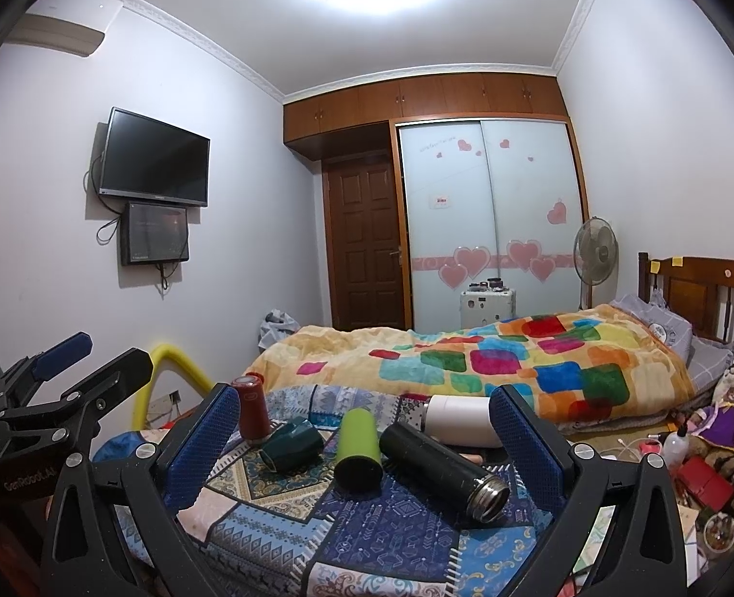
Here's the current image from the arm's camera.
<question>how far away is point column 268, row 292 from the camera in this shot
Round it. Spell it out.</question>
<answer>two hundred twenty-three centimetres</answer>
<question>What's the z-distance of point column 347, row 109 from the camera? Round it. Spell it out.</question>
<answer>two hundred twenty-four centimetres</answer>
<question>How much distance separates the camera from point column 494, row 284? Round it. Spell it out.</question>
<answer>one hundred ninety-two centimetres</answer>
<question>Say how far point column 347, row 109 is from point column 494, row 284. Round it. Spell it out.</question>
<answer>one hundred ninety centimetres</answer>
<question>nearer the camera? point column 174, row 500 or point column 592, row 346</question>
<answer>point column 174, row 500</answer>
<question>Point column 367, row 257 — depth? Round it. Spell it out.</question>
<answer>three hundred one centimetres</answer>
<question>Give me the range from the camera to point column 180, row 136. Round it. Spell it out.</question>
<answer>one hundred twenty-one centimetres</answer>
